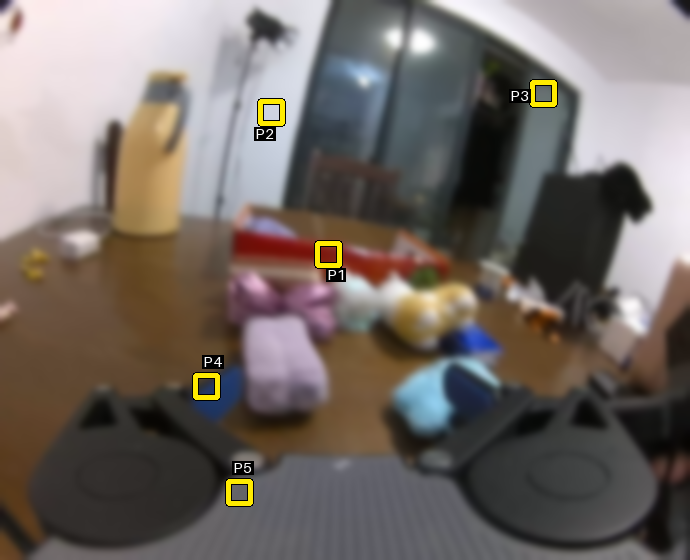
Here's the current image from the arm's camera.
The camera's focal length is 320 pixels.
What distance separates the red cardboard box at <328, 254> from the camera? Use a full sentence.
The distance from the camera to the red cardboard box at <328, 254> is 42.6 centimeters.

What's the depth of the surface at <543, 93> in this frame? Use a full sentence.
The surface at <543, 93> sits 201.5 centimeters from the camera.

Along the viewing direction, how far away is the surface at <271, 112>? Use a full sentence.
The z-distance from the camera to the surface at <271, 112> is 176.1 centimeters.

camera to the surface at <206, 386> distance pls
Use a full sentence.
The camera is separated from the surface at <206, 386> by 10.4 centimeters.

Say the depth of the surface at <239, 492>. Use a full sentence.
The camera is separated from the surface at <239, 492> by 4.9 centimeters.

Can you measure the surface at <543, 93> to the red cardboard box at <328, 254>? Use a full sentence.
The distance from the surface at <543, 93> to the red cardboard box at <328, 254> is 289.5 centimeters.

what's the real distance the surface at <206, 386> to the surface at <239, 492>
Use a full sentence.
The real-world distance between the surface at <206, 386> and the surface at <239, 492> is approximately 6.3 centimeters.

